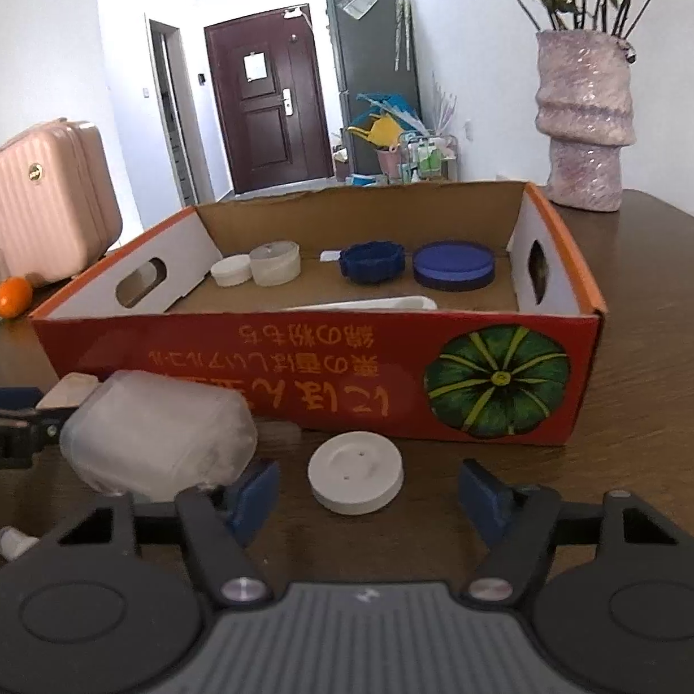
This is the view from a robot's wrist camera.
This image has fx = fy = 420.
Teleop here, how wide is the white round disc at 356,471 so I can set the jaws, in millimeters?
~41 mm
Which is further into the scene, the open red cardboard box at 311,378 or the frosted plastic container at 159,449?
the open red cardboard box
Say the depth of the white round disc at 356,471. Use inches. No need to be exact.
~7 in
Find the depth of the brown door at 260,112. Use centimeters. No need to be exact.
~394 cm
